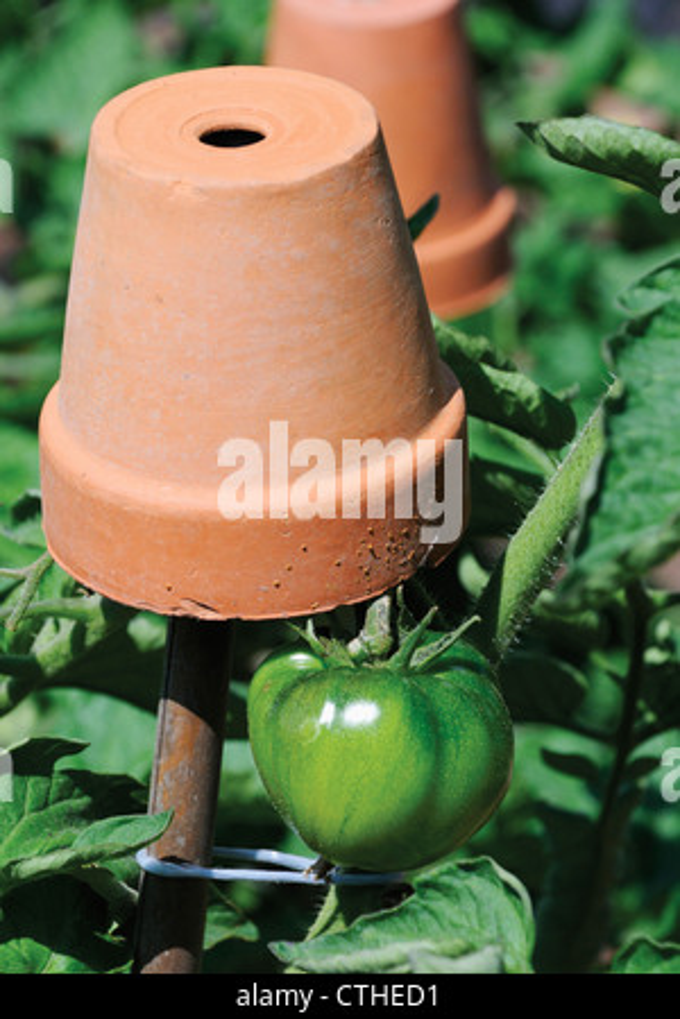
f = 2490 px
sensor-to-upside-down clay pot at <245, 358> distance: 59.2 cm
viewer distance to the tomato stem at <536, 546>: 65.3 cm
measured distance the tomato plant leaf at <431, 929> to the green tomato at <381, 755>: 5.5 cm
depth of the green tomato: 61.2 cm
estimated depth of the rusty metal rod: 65.8 cm
the tomato plant leaf at <431, 929> depth from viewpoint: 63.7 cm
depth at pixel <332, 499>: 60.0 cm
